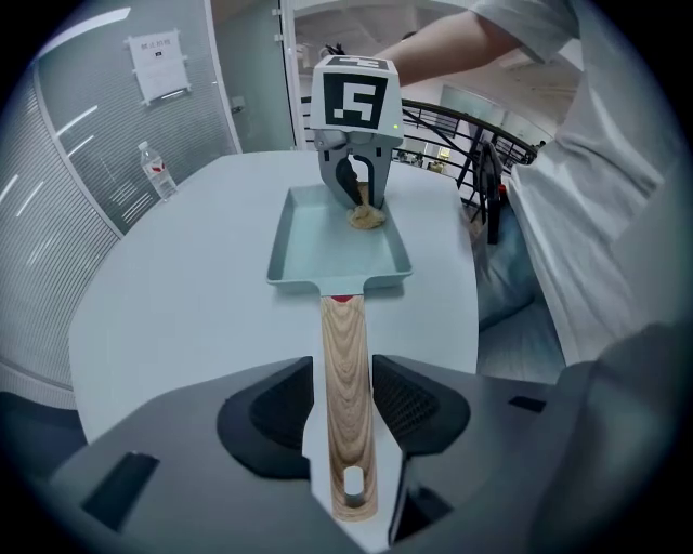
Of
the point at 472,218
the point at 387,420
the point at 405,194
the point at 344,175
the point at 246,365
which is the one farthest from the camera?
the point at 472,218

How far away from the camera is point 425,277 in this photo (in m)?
0.204

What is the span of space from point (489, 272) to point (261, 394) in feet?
1.208

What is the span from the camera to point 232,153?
0.973 m

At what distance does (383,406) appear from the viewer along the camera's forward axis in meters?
0.075

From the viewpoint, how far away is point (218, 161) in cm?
50.5

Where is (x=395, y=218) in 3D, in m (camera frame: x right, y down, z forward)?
(0.093, -0.104, 0.268)

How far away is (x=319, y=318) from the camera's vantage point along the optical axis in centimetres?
17.4

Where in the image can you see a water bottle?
(158, 171)

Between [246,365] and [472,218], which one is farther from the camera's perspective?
[472,218]

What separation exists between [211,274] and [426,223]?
36.1 cm

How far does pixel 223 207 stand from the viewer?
298 millimetres

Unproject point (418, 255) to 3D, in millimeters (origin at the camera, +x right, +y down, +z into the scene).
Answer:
(111, -31, 224)

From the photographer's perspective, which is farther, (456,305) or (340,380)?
(456,305)

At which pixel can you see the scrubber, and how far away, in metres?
(366,215), 0.235 metres

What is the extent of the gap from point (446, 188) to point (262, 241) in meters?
0.433

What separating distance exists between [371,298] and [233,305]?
17.1cm

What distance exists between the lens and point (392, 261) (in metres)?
0.211

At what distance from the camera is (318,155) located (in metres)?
0.179
